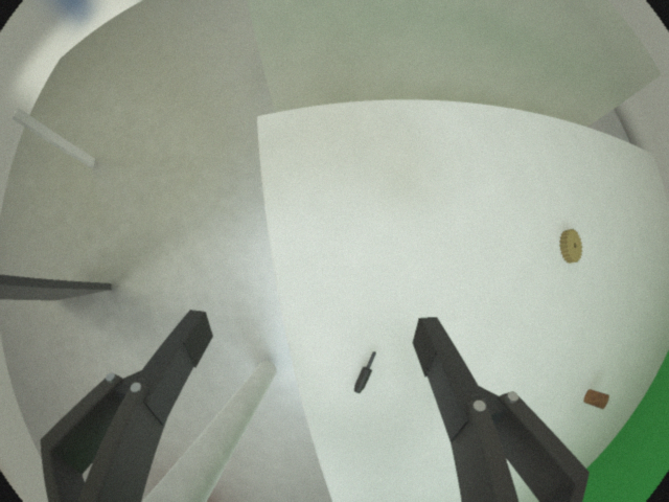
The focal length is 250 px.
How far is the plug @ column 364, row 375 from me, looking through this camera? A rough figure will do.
21 cm
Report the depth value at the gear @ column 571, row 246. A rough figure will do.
23 cm
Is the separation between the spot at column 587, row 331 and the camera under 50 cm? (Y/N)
Y
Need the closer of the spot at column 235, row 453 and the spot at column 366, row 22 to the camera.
the spot at column 366, row 22
